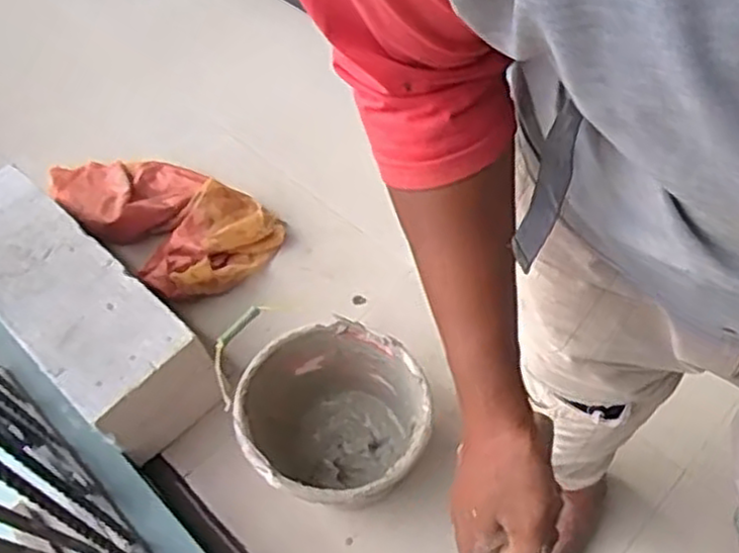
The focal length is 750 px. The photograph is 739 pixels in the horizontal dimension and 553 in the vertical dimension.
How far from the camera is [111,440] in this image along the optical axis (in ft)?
3.99

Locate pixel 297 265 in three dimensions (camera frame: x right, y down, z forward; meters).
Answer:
(-0.144, -0.023, 1.525)

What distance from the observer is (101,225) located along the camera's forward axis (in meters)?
1.50

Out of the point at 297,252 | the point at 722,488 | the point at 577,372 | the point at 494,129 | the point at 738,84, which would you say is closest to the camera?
the point at 738,84

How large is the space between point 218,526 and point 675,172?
1091mm

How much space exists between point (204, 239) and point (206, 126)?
38.3 centimetres

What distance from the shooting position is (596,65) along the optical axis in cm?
25.7

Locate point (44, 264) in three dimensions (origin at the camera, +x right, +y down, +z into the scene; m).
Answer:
(-0.565, -0.022, 1.344)

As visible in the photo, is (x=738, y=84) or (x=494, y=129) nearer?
(x=738, y=84)

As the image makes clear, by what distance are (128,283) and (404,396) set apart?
49.2cm

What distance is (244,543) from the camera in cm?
121.4

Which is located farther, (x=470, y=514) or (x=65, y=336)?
(x=65, y=336)

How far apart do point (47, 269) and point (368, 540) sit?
28.17 inches

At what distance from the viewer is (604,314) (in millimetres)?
577

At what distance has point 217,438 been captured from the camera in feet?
4.39

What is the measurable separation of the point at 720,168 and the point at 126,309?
113.1 cm

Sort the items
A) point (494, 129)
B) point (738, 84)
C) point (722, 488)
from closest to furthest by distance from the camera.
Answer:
point (738, 84) < point (494, 129) < point (722, 488)

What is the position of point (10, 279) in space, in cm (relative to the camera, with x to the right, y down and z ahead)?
(-61.3, 0.4, 132.3)

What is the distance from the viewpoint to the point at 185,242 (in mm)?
1524

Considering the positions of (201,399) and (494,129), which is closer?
(494,129)

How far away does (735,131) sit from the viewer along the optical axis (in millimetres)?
253

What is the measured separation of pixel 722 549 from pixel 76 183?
1.39m

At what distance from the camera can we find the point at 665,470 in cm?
117.0
